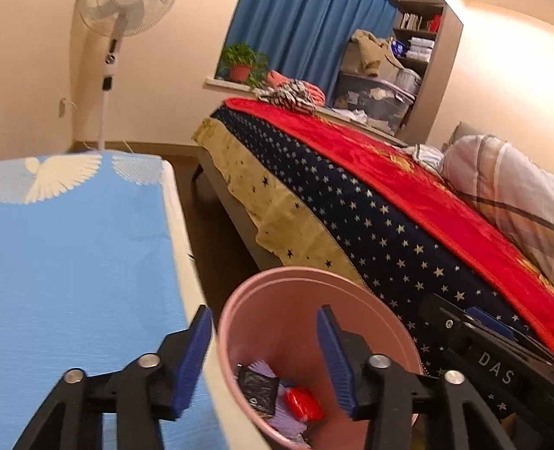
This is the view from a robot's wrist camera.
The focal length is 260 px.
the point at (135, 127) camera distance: 128.2 cm.
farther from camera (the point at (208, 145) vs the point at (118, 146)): The point at (118, 146).
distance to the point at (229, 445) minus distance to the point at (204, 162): -95.7 cm.
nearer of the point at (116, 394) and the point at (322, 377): The point at (116, 394).
